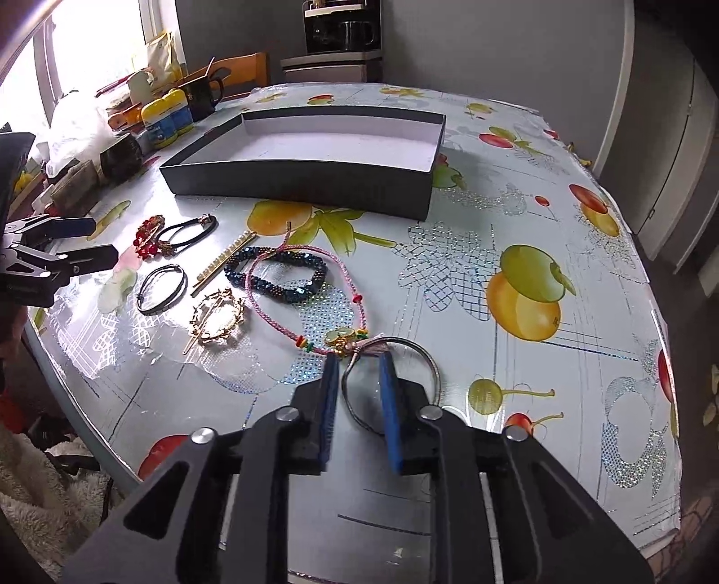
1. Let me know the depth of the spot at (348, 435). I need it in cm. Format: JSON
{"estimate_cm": 11}
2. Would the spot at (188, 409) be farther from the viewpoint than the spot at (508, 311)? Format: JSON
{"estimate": false}
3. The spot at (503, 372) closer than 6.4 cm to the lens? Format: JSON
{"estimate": false}
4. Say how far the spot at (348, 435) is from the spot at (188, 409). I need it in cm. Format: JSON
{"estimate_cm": 9}
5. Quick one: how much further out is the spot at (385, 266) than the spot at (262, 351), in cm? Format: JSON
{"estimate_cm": 3}
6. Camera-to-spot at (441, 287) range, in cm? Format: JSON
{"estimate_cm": 16}
